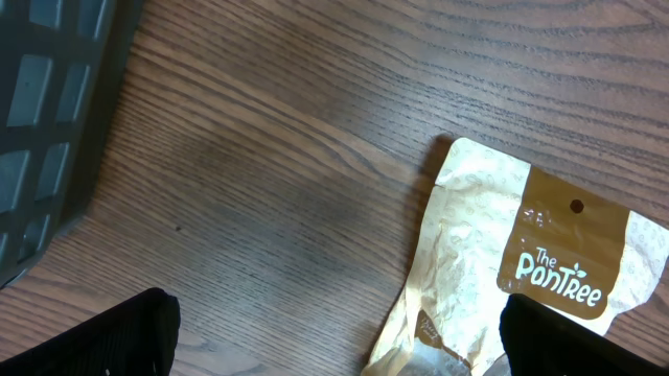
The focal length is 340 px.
(1) Depth reading at the point at (456, 272)? Use a full sentence.
Solution: From the viewpoint of this photo, the point at (456, 272) is 176 millimeters away.
(2) What's the camera depth reading for the point at (174, 55)? Use a full sentence.
Solution: The distance from the camera to the point at (174, 55) comes out to 189 millimeters.
(3) What's the camera depth reading for the point at (339, 74)? Use a full sentence.
Solution: The camera sees the point at (339, 74) at a depth of 189 millimeters.
(4) What's the camera depth reading for the point at (262, 272)? Use a full sentence.
Solution: Measured from the camera, the point at (262, 272) is 214 millimeters away.
(5) Let me know the depth of the point at (306, 49). Use a full sentence.
Solution: The camera sees the point at (306, 49) at a depth of 187 millimeters.
(6) Depth of the point at (342, 103) from the viewer? Use a full sentence.
Solution: The camera sees the point at (342, 103) at a depth of 192 millimeters.
(7) Please verify whether the lens is less than 100 millimeters from the point at (462, 116). Reply YES or NO.
Solution: NO
